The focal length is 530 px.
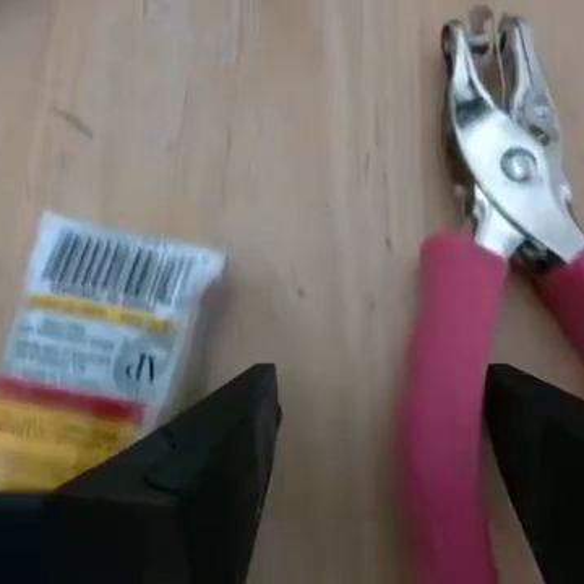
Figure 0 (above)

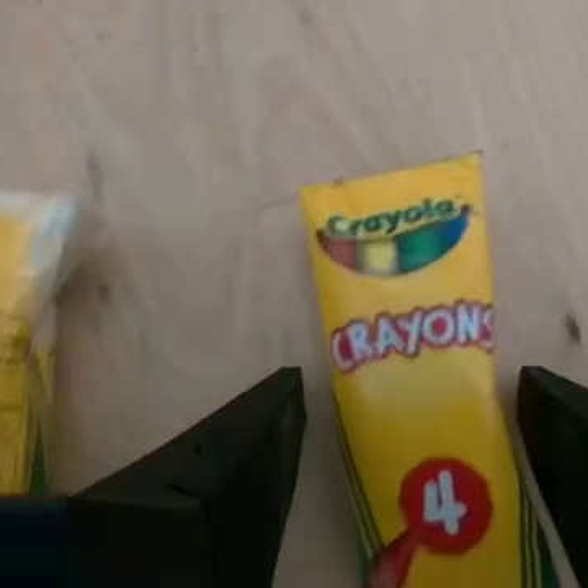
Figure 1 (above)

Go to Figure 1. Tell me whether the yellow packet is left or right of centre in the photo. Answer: Right
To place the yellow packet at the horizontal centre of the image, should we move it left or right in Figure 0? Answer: Right
